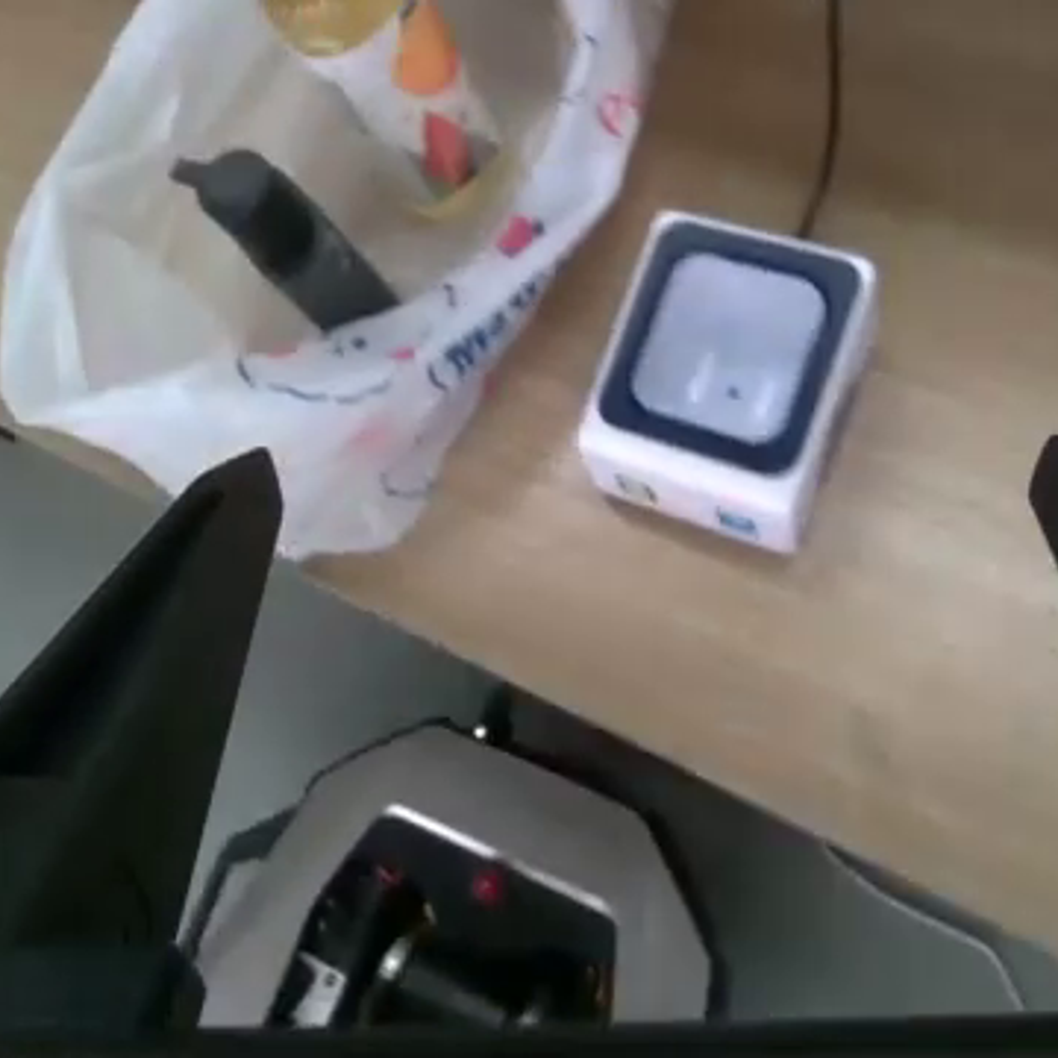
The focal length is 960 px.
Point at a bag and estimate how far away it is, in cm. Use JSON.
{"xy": [139, 327], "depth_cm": 42.4}
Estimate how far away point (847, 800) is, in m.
0.378
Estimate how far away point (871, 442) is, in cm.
41.4
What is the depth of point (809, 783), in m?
0.383
